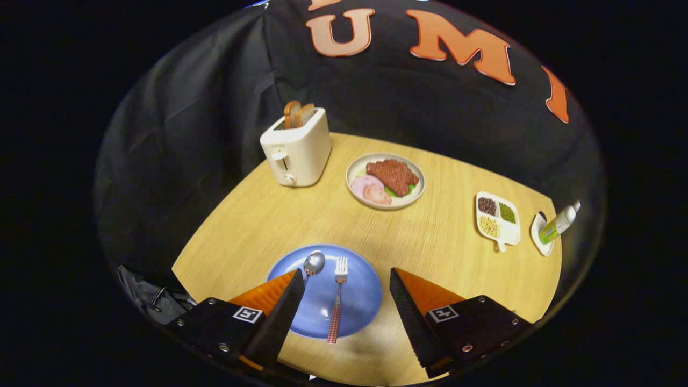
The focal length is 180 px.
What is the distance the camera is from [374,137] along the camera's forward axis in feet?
2.338

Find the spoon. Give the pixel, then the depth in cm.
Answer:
[313, 263], 30.0 cm

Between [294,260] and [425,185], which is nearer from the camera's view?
[294,260]

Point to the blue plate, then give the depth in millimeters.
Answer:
(360, 301), 254 millimeters

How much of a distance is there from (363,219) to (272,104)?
77.3 cm

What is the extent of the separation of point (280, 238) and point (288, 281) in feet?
0.890

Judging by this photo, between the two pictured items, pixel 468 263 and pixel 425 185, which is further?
pixel 425 185

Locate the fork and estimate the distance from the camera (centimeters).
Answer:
(337, 298), 26.1 centimeters

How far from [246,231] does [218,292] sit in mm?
198

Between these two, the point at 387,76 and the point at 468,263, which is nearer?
the point at 468,263

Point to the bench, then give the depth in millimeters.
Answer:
[258, 215], 416 millimeters

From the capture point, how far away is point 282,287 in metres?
0.104

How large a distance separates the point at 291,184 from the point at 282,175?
1.42 inches

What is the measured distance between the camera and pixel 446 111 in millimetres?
450

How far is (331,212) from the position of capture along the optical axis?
40.9 centimetres

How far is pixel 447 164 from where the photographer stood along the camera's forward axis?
524 mm

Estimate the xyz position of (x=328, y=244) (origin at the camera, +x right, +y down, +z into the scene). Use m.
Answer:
(-0.039, 0.095, 0.321)

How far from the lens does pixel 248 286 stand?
11.03 inches

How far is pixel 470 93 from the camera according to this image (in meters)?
0.343

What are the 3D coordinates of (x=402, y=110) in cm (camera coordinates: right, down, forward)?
(19.5, -37.5, 54.0)

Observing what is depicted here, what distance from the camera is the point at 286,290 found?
0.330 feet
